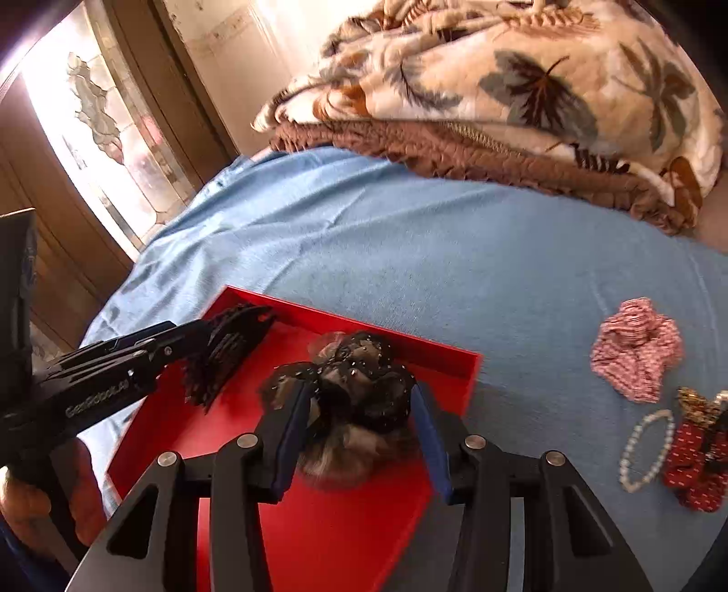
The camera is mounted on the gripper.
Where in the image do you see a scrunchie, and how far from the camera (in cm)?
360,387, 13.8 cm
